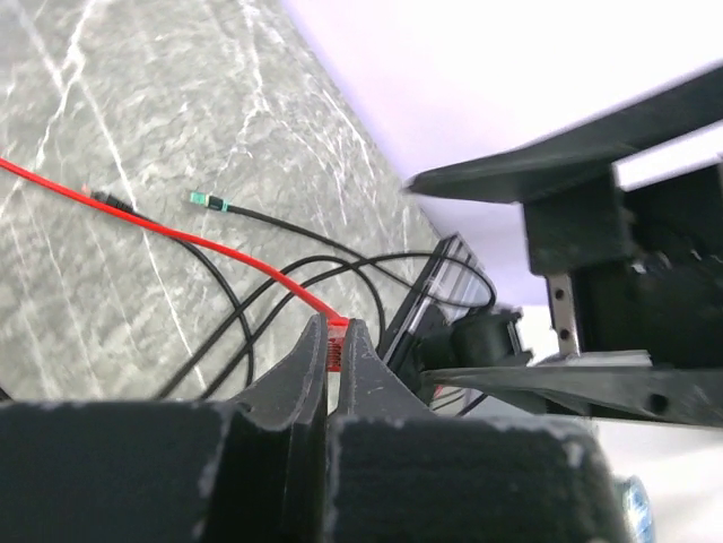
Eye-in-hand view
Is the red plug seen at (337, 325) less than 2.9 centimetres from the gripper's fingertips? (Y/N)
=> Y
